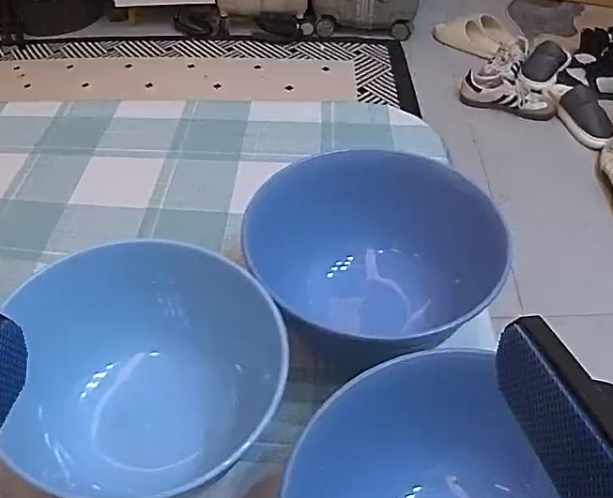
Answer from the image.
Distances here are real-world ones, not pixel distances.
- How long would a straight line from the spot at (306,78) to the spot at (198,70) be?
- roughly 35.4 cm
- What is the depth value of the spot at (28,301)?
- roughly 35.5 cm
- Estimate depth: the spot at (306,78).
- roughly 176.1 cm
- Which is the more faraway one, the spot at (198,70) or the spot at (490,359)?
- the spot at (198,70)
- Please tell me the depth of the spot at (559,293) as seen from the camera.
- roughly 114.9 cm
